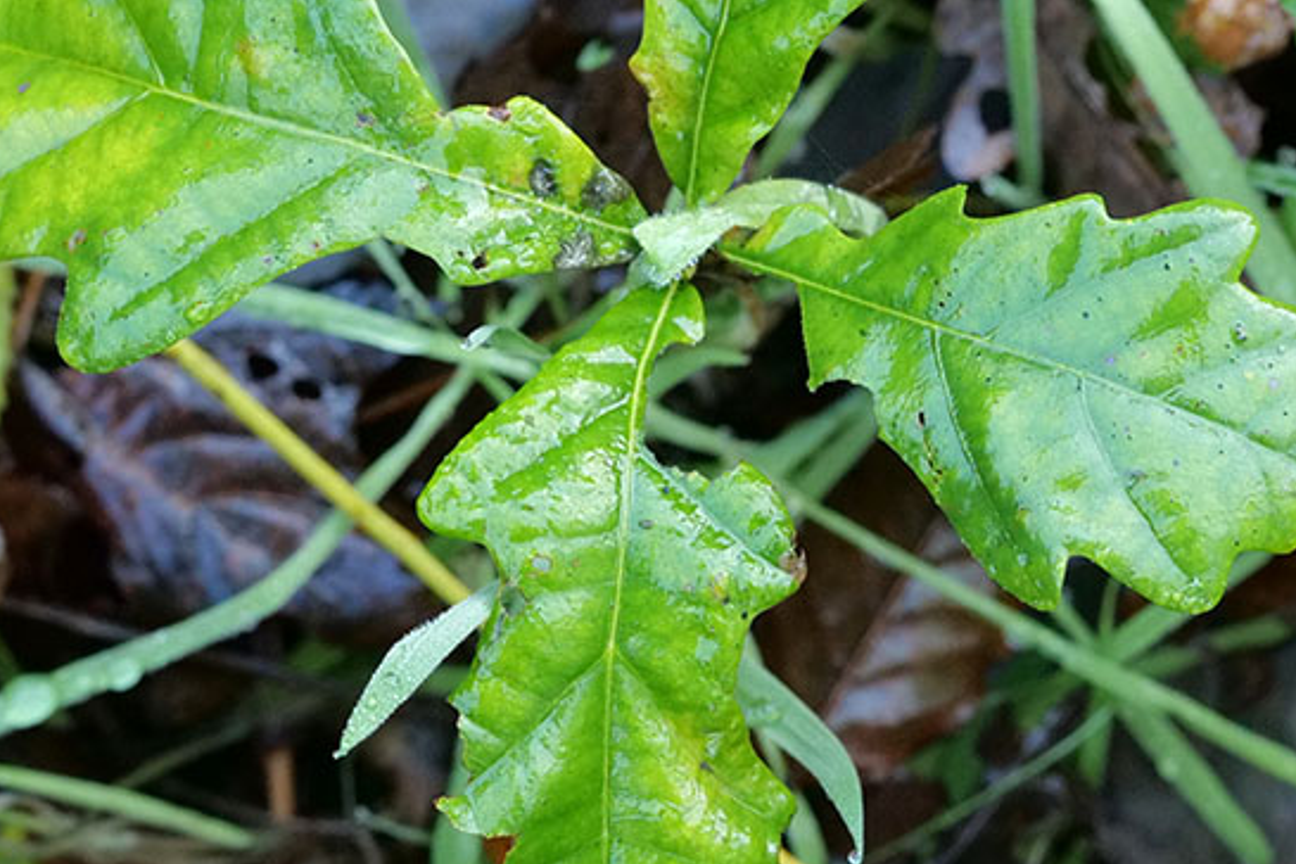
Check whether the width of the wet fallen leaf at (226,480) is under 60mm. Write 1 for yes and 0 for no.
1
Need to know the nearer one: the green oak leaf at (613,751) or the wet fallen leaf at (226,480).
The green oak leaf.
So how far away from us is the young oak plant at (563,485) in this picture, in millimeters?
256mm.
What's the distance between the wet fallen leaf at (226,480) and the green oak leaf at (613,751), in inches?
4.1in.
